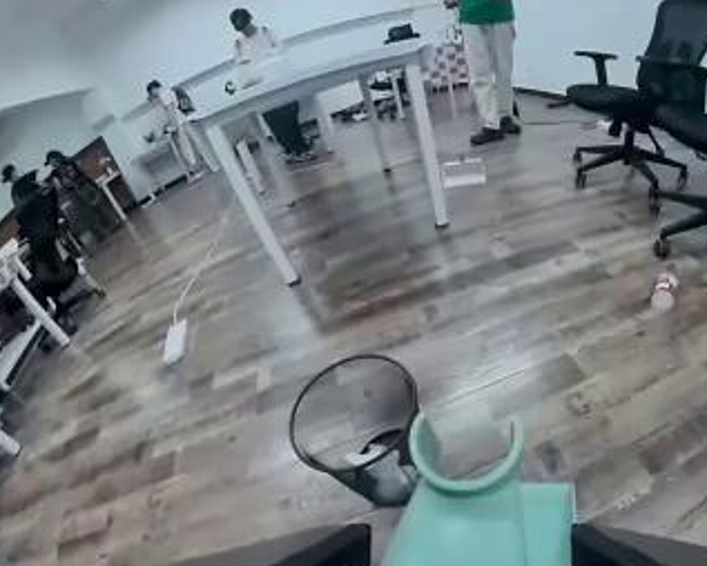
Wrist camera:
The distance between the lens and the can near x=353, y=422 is 0.76 meters.
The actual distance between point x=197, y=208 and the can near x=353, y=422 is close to 3.42 meters.
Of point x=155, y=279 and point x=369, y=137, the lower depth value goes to point x=155, y=279.
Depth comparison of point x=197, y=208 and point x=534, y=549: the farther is point x=197, y=208.
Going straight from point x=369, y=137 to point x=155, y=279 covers 2.36 meters.
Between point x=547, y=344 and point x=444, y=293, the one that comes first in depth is point x=547, y=344.
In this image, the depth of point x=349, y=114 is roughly 4.90 meters.
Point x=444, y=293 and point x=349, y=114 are 4.51 meters apart.
